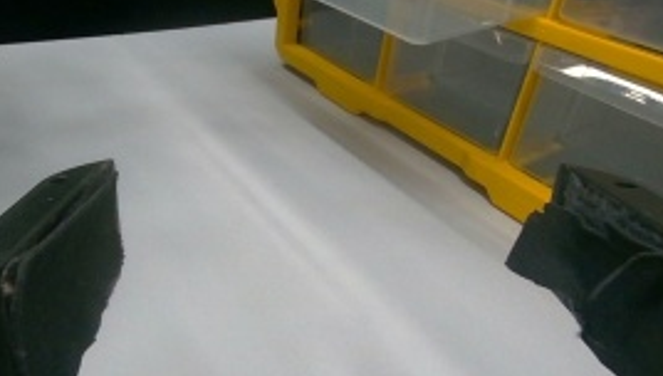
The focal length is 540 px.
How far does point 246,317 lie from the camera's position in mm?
257

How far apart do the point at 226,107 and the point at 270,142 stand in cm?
6.4

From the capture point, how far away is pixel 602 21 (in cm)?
29.6

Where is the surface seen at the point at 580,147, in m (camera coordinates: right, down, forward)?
(0.142, -0.024, 0.325)

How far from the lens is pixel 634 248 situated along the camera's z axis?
3.34 inches

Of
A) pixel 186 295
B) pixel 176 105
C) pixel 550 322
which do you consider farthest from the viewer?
pixel 176 105

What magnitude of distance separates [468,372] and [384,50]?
25.6 cm

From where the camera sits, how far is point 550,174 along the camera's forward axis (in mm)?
344

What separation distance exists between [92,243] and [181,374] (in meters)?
0.167

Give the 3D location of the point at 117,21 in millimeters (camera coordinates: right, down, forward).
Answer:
(-365, -284, 870)

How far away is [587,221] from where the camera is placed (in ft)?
0.305

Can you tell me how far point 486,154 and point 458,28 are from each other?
116mm

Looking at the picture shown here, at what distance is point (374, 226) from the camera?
331 millimetres

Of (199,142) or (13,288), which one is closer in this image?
(13,288)

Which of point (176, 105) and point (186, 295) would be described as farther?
point (176, 105)

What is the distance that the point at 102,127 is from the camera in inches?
15.15

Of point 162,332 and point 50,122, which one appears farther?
point 50,122

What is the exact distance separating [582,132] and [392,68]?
0.154 m

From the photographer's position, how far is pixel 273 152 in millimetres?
389

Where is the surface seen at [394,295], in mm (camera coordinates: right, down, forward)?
(31, 55, 284)

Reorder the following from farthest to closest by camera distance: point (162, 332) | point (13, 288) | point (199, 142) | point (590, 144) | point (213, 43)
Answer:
point (213, 43) → point (199, 142) → point (590, 144) → point (162, 332) → point (13, 288)

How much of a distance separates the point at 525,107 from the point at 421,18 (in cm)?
11.4

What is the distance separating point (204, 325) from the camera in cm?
24.9
